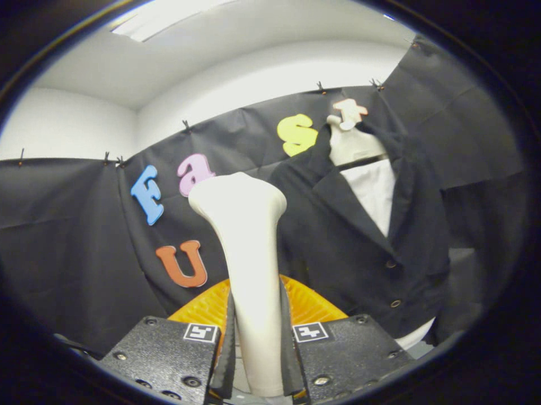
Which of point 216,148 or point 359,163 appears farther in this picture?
point 216,148

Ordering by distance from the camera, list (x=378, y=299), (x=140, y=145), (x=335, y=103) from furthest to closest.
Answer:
(x=140, y=145) → (x=335, y=103) → (x=378, y=299)

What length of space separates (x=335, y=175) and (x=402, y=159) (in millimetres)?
167

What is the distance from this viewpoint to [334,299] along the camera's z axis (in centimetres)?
31.7

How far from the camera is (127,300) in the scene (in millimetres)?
594

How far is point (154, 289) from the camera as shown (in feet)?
2.657

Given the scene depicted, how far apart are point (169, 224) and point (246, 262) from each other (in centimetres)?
87.6

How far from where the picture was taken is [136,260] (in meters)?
0.816

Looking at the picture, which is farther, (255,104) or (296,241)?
(255,104)

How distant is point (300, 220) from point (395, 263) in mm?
235

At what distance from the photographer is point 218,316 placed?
80 millimetres

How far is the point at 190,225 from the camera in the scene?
2.693ft

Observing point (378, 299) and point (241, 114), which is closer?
point (378, 299)

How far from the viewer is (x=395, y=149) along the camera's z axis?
31.3cm

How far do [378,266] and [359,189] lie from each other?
0.185 metres

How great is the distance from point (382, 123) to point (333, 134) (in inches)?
26.79

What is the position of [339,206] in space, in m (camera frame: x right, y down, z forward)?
(0.128, 0.009, 0.320)

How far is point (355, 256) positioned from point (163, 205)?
897 mm

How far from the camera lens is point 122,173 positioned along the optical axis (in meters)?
0.854

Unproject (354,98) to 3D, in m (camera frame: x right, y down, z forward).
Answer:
(0.485, -0.671, 0.769)

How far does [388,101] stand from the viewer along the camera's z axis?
0.668m

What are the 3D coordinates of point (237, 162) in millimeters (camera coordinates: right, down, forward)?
(-151, -211, 813)

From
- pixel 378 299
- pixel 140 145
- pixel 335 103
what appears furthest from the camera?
pixel 140 145
